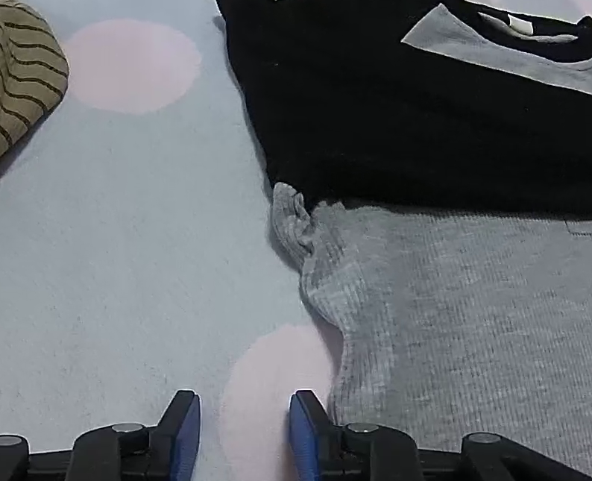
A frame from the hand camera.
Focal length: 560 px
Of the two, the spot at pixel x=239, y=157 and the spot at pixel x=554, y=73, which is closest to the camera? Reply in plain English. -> The spot at pixel x=239, y=157, by the look of it.
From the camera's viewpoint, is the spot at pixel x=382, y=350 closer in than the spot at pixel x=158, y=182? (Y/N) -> Y
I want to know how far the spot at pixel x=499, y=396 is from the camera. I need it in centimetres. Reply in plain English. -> It's roughly 17.2 centimetres from the lens.
